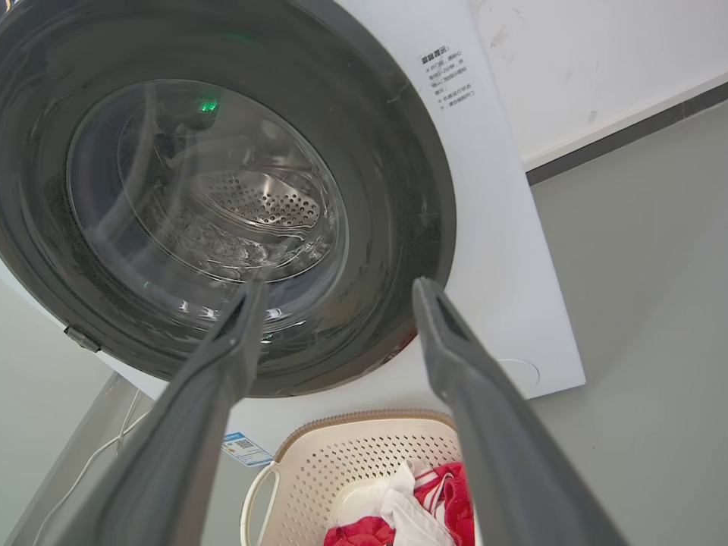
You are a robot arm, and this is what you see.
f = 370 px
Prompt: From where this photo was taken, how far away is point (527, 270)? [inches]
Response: around 16.8 in

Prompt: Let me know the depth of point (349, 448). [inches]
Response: around 23.2 in

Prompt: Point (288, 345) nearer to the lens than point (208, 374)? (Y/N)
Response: N

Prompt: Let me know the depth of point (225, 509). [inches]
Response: around 28.4 in

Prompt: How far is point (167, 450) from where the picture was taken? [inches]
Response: around 2.5 in

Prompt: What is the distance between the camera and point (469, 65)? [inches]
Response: around 12.0 in

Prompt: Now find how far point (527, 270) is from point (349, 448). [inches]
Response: around 15.0 in

